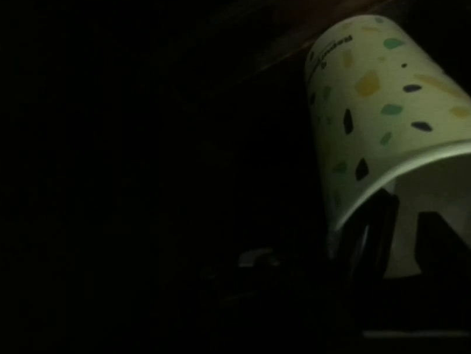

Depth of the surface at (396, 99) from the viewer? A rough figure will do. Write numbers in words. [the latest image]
sixteen centimetres
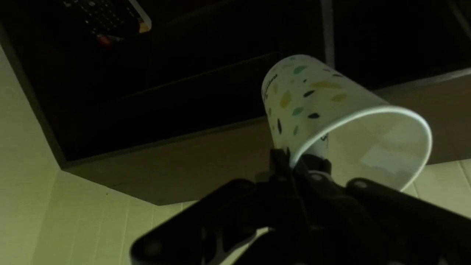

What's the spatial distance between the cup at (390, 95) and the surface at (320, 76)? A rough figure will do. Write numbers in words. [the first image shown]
five centimetres
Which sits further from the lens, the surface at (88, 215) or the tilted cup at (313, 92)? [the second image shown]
the surface at (88, 215)
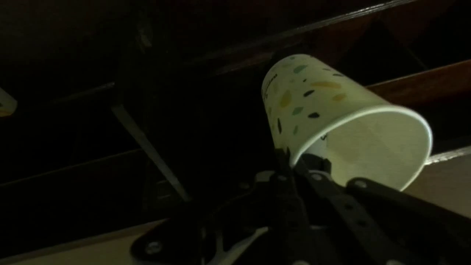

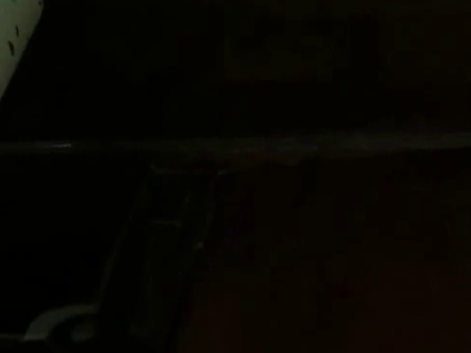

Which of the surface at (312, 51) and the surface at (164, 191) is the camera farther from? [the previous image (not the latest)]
the surface at (312, 51)
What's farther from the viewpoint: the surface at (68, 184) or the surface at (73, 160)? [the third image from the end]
the surface at (68, 184)
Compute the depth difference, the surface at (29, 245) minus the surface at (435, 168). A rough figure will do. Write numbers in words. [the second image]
thirty-one centimetres
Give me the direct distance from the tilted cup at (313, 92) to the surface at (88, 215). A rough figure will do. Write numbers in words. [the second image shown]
eighty-two centimetres
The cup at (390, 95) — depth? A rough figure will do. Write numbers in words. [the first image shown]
sixteen centimetres
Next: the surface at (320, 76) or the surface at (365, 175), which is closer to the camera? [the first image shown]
the surface at (365, 175)
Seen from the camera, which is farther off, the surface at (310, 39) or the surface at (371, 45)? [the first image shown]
the surface at (310, 39)
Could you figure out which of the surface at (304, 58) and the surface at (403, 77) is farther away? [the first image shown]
the surface at (304, 58)
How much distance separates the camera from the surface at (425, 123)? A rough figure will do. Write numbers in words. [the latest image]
thirty-nine centimetres
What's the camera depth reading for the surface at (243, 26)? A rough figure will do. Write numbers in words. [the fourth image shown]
thirty-seven centimetres
